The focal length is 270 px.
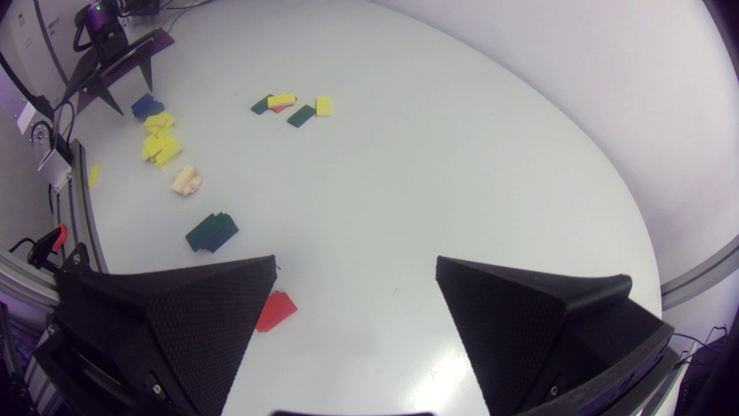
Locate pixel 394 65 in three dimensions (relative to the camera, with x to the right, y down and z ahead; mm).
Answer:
(63, -235, 436)

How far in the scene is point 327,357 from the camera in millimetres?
216

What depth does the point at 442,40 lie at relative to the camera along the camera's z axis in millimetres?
517

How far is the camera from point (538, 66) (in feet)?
1.455

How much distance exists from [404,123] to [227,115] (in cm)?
26.2

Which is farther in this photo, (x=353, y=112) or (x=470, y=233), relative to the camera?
(x=353, y=112)

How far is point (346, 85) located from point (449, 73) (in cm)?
20.6

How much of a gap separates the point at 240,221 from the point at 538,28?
0.660m

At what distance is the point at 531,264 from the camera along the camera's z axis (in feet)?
0.922

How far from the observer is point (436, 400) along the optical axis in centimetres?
17.8

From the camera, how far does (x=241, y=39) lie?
0.456m

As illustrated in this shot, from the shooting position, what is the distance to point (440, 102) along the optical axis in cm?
39.8

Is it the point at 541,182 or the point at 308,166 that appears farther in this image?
the point at 541,182

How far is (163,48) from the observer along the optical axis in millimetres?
446

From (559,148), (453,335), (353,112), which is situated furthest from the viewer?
(559,148)

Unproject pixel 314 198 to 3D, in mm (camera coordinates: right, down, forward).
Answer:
(-51, 4, 299)

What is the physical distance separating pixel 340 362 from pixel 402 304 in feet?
0.285

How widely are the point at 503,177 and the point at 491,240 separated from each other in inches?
4.09

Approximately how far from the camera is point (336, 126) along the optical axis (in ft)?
1.150

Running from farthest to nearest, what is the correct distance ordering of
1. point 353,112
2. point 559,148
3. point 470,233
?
point 559,148 → point 353,112 → point 470,233

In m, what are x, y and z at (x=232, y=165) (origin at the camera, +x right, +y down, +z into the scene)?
(-0.161, -0.038, 0.308)

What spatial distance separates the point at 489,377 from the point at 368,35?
0.581 m

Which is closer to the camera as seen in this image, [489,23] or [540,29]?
[540,29]
